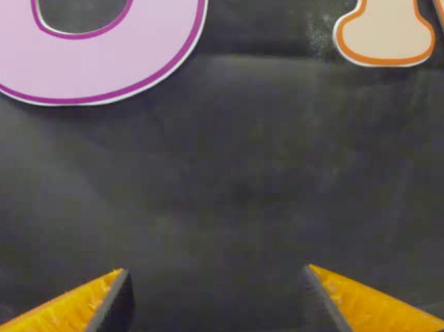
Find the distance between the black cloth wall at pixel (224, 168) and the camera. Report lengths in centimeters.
28.9

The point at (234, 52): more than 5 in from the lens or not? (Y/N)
Y

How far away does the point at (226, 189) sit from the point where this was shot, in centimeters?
29.6

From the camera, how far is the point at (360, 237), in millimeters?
322

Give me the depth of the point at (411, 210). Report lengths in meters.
0.314

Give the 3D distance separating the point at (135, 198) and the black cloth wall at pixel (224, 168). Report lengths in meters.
0.086

